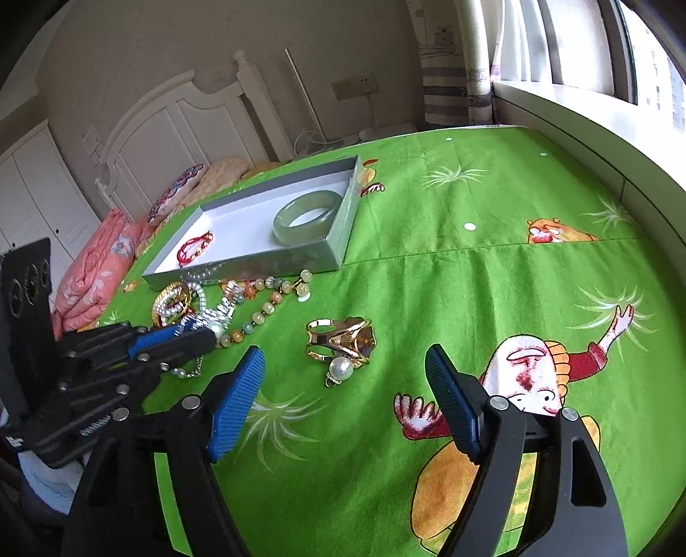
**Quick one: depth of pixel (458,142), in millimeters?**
327 millimeters

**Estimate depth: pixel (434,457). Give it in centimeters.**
10.3 centimeters

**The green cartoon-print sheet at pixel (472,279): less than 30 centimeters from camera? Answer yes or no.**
yes

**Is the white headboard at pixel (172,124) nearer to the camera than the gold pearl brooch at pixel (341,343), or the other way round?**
the gold pearl brooch

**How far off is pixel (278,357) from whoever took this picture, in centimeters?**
17.7 centimeters

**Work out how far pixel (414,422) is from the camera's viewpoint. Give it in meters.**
0.119 meters

